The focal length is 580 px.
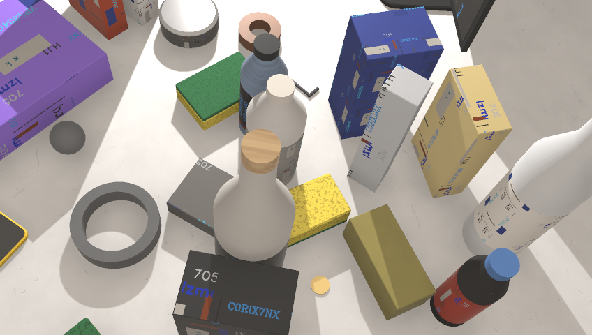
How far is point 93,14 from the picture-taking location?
32.22 inches

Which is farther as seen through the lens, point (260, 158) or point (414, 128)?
point (414, 128)

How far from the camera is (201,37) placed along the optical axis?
0.832 m

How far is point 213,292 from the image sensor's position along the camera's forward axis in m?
0.522

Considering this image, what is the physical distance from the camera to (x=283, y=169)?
71.4 cm

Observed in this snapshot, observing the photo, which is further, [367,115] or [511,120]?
[511,120]

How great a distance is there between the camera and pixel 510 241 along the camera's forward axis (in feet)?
2.215

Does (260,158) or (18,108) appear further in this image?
(18,108)

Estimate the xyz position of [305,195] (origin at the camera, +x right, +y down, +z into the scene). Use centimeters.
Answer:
(1.2, 3.4, 72.0)

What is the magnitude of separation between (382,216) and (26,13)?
0.539 metres

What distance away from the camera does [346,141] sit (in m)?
0.803

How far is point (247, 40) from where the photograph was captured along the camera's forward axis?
33.27 inches

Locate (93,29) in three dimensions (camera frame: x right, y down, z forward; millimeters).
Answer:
(-296, -201, 849)

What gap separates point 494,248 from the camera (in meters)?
0.702

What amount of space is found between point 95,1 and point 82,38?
0.180 feet

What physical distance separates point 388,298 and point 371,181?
0.160 m

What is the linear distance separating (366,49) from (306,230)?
0.223 m
